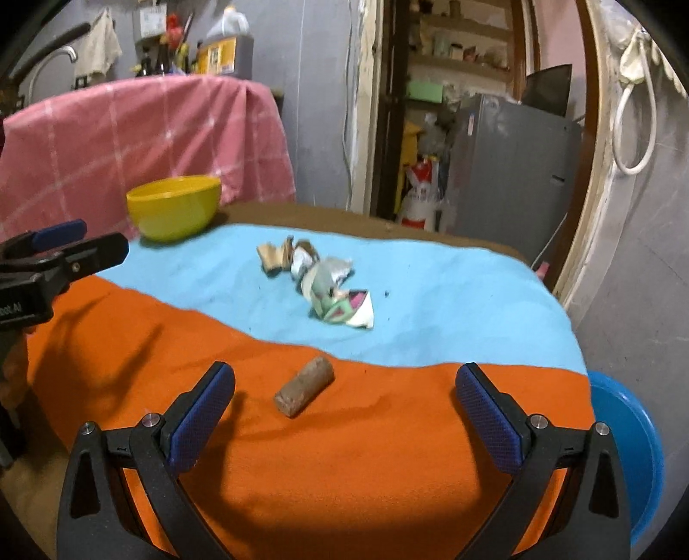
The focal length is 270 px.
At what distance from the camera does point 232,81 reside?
391 millimetres

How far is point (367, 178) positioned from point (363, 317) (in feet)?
1.976

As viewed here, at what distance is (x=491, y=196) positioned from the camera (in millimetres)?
898

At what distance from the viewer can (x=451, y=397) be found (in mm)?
116

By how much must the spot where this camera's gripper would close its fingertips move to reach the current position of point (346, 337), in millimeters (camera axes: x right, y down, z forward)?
(2, -3, 45)

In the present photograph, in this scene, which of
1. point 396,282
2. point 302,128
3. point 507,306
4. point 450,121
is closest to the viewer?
point 507,306

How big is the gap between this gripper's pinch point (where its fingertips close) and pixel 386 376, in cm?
2.8

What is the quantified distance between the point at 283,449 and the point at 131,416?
0.089 meters

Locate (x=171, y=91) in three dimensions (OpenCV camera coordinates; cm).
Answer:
(-27.9, -31.9, 27.4)

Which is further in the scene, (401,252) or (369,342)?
(401,252)

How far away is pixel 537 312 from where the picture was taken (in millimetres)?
151

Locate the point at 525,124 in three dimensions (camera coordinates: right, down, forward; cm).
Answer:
(70.3, -62.1, 68.4)

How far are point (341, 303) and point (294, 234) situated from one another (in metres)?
0.121

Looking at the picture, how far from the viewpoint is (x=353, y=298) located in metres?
0.205

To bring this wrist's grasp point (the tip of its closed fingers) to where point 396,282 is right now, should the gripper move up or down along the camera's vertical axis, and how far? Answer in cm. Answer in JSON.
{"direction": "up", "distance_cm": 4.0}

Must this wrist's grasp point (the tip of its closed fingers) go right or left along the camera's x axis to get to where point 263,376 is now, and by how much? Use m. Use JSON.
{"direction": "left", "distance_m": 0.044}

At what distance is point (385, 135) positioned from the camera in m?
1.282

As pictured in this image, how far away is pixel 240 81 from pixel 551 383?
0.673 metres

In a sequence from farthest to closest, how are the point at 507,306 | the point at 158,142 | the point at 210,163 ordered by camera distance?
the point at 210,163 > the point at 158,142 > the point at 507,306

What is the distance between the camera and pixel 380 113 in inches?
25.21

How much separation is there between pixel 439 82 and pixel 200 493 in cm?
212.5

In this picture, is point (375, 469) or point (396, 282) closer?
point (375, 469)

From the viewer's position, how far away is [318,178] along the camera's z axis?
70.5 cm

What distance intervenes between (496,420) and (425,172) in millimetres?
1590

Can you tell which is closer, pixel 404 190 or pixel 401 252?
pixel 401 252

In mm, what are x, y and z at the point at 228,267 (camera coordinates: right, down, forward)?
(-107, -19, 235)

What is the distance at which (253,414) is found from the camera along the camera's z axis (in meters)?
0.113
